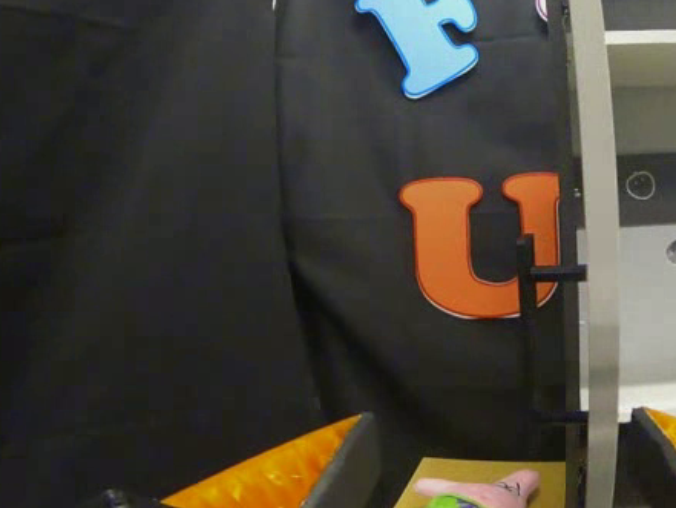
- How far away does the spot at 172,405 sit from the point where this was shot? Round it. Write numbers in words.
- Seventy-four centimetres.
- How far away does the spot at 647,448 sit from the point where this was shot? Round it. Write numbers in words.
- Twelve centimetres.
- How far away does the spot at 242,108 sit from the point where this was shot? Round it. Write numbers in words.
- Eighty-six centimetres.
- How far away does the spot at 247,97 sit from the point where this was shot? Round it. Write numbers in words.
- Eighty-six centimetres.
- How far away does the spot at 512,129 sit from the point where this was shot? Round it. Write numbers in words.
- Seventy-eight centimetres.
- How far away does the spot at 287,13 sit from the point where this was shot? Round it. Write numbers in words.
- Eighty-nine centimetres.
- How far does the camera sit from the spot at 236,149? Round it. Write numbers in words.
- Eighty-five centimetres.
